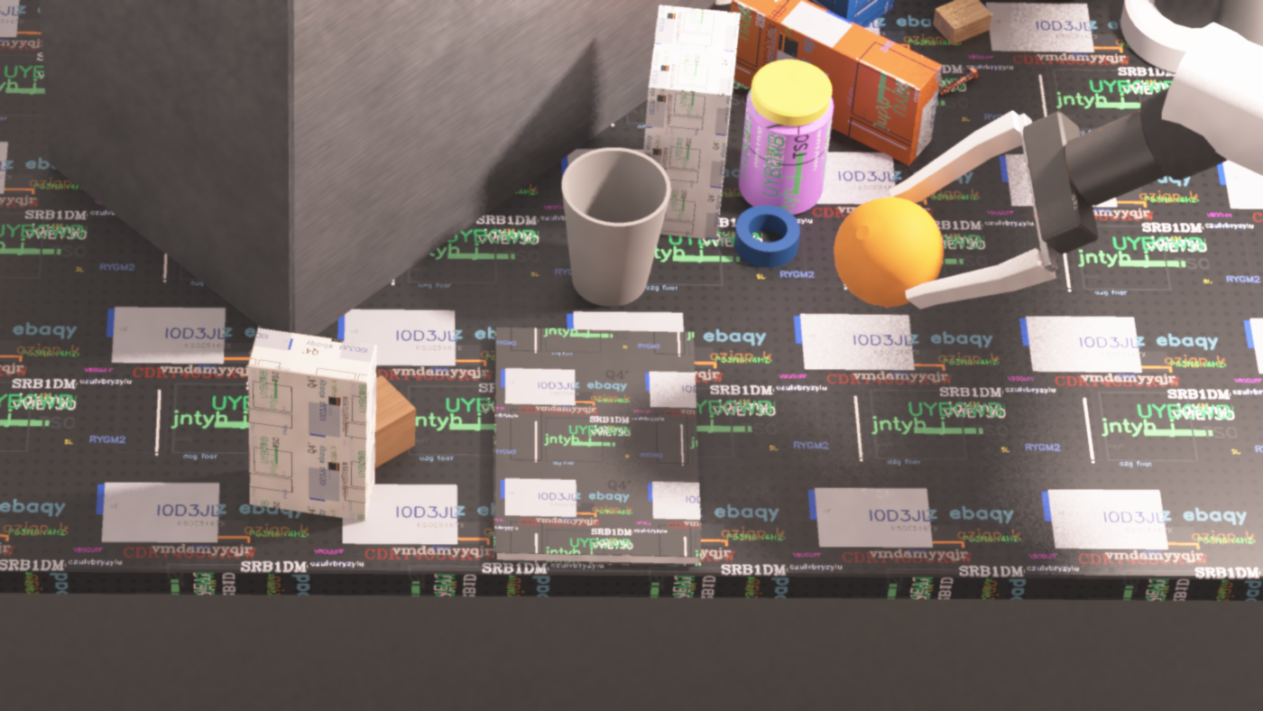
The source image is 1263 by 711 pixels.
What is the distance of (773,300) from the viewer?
360.2 centimetres

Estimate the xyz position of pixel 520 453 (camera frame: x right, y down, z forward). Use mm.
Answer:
(-86, 76, 3464)

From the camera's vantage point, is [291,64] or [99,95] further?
[99,95]

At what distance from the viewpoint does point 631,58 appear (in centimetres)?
368.8

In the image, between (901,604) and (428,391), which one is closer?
(428,391)

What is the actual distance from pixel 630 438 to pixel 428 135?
286mm

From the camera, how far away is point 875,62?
366.5 centimetres

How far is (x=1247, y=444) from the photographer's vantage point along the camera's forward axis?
11.570 ft

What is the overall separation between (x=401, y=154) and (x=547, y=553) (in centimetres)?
34.2

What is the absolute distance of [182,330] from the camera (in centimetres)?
354.6

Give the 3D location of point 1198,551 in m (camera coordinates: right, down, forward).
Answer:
(0.437, 0.151, 3.450)

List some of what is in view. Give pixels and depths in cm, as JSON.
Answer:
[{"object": "box", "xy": [691, 113], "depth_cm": 353.8}, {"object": "cup", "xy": [613, 222], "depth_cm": 360.4}]

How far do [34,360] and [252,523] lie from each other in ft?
0.787

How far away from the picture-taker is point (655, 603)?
4.347 meters

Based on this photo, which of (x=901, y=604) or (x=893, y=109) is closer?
(x=893, y=109)

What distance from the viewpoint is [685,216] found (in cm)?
362.5

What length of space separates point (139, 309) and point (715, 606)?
3.157ft

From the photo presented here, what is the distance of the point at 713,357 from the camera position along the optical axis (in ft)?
11.671
